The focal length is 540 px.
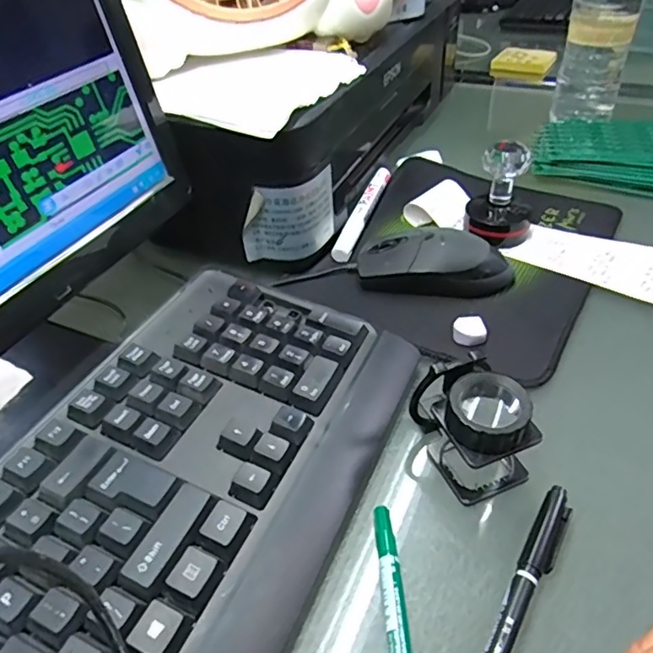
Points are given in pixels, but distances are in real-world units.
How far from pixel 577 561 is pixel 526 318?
171 mm

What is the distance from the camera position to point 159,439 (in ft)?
0.890

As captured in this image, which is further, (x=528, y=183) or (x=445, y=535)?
(x=528, y=183)

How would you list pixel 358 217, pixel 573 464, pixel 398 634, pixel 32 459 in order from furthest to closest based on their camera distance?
pixel 358 217
pixel 573 464
pixel 32 459
pixel 398 634

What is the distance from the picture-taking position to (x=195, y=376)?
30.1 centimetres

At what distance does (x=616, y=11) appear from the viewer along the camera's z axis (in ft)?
1.697

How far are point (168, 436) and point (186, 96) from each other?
250mm

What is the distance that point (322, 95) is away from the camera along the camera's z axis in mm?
385

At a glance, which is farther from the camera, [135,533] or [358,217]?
[358,217]

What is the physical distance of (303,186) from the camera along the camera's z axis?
15.41 inches

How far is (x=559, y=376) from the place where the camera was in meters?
0.336

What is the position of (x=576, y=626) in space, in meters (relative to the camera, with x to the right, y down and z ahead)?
(0.106, 0.127, 0.230)

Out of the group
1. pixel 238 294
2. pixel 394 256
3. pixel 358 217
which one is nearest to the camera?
pixel 238 294

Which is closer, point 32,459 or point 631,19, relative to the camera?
point 32,459

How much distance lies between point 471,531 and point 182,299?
225mm

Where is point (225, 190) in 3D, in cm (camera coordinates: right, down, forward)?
(-7.4, -10.1, 40.1)

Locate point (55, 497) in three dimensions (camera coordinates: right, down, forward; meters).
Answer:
(-0.122, 0.077, 0.245)

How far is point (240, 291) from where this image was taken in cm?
35.5

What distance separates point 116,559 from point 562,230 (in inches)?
16.17

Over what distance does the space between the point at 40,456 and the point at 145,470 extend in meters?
0.051

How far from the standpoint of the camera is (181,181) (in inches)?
15.18

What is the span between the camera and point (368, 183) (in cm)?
51.6

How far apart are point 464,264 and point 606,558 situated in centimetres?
20.4
